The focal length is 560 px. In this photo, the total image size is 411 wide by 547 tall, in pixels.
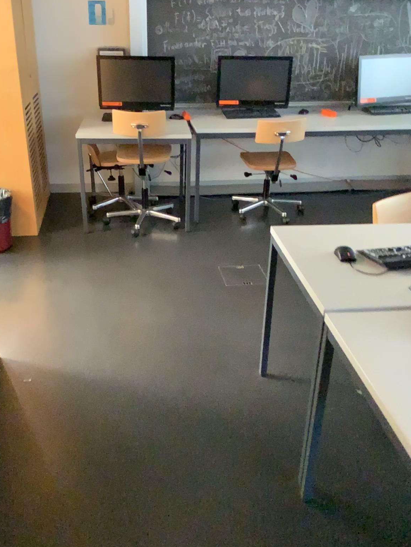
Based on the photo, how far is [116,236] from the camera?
162 inches

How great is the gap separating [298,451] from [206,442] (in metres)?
0.35

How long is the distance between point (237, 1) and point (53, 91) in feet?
5.47

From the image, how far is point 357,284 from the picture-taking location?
1.83 meters

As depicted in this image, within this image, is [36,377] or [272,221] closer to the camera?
[36,377]

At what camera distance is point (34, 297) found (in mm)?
3209

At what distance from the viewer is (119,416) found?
2.32 metres

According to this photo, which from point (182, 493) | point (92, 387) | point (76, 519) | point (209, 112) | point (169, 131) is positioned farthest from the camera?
point (209, 112)

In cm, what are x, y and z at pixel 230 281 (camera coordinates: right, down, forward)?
(15, 5, 351)

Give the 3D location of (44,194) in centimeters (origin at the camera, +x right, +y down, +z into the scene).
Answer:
(-127, -63, 441)

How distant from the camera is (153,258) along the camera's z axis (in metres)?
3.79

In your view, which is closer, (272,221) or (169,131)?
(169,131)

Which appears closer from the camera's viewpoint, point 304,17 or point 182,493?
point 182,493

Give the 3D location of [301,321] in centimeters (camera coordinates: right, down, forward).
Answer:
(47, 23, 274)

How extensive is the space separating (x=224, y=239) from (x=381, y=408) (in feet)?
9.56

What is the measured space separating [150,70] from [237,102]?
2.49 ft

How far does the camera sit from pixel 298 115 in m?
4.47

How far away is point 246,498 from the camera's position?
1.95 m

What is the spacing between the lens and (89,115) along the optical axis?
4.89 m

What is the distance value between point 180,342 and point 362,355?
148 centimetres

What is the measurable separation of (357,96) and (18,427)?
3.80 meters

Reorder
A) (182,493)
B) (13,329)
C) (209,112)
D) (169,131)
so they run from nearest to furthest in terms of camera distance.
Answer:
(182,493) < (13,329) < (169,131) < (209,112)

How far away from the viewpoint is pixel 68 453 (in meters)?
2.11
